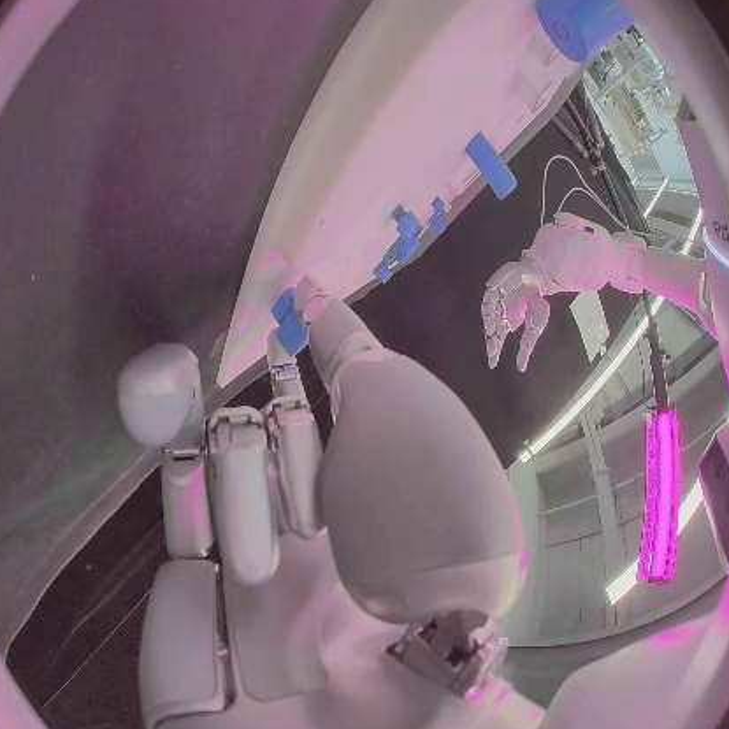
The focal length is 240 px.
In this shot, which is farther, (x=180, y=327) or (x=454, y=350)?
(x=454, y=350)

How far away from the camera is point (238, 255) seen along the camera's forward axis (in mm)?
77

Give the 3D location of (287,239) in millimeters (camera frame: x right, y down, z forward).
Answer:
(-26, -35, 76)

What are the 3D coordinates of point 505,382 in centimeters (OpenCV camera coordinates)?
(71.2, 6.3, 108.4)

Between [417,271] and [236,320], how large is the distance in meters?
1.037

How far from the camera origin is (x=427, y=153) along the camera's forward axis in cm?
8.8

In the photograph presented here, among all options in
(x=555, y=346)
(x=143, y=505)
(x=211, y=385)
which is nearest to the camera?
(x=211, y=385)

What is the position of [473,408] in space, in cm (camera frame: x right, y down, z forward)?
(55.5, 17.2, 112.8)

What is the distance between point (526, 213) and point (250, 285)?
94.5 centimetres

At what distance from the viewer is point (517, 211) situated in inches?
26.75

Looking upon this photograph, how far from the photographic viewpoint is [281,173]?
0.208 feet

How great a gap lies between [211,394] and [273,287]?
0.109 m

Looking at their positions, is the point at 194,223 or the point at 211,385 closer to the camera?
the point at 194,223

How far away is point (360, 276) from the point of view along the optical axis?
0.291 metres

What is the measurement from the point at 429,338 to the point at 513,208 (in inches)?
22.99

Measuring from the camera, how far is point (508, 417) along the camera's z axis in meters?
1.114

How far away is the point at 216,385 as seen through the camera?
15.7cm

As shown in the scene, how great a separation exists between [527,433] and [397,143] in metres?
1.422

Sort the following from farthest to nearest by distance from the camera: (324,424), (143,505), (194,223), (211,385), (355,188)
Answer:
(324,424)
(143,505)
(211,385)
(355,188)
(194,223)

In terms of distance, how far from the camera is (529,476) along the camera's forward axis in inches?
90.34

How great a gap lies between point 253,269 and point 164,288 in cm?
3.7

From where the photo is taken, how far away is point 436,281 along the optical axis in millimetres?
1041

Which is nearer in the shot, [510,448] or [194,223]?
[194,223]
